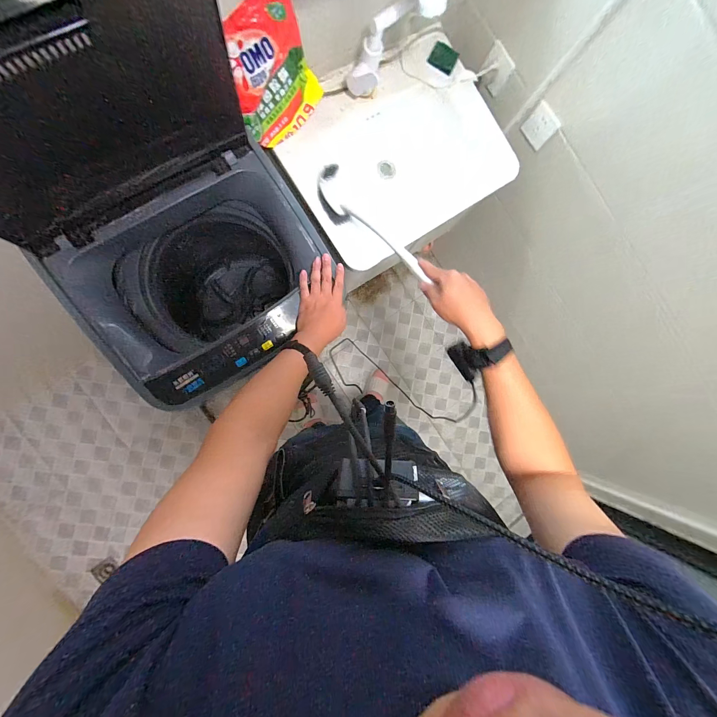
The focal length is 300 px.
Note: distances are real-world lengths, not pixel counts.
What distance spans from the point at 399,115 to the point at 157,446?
173.7cm

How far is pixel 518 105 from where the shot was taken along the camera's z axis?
3.030 ft

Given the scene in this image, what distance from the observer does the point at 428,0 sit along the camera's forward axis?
551 millimetres

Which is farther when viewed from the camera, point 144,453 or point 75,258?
point 144,453

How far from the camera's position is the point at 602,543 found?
305 mm

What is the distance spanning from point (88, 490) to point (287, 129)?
1.81 metres

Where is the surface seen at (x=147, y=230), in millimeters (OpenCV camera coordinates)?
(-467, -284, 672)

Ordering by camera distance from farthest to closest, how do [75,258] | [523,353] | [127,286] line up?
[523,353]
[127,286]
[75,258]

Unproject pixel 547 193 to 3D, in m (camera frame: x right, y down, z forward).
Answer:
(0.653, -0.569, 1.048)

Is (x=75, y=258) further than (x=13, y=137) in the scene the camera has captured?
Yes

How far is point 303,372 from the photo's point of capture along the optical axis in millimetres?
553

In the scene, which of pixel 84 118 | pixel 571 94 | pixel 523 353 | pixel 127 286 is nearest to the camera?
pixel 84 118

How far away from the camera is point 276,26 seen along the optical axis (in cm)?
59.5

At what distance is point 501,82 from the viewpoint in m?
0.91

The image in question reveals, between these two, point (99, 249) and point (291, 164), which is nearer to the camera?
point (99, 249)

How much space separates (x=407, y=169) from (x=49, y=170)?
0.84 metres

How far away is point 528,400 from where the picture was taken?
1.516 ft

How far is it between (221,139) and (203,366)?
0.46m

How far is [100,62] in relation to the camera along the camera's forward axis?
0.46m

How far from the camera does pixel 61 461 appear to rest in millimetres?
1427

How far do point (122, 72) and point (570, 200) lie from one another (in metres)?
1.18

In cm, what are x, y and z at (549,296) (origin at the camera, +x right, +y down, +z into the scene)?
(77.0, -25.2, 122.3)

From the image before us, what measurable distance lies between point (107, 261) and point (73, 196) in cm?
12.8
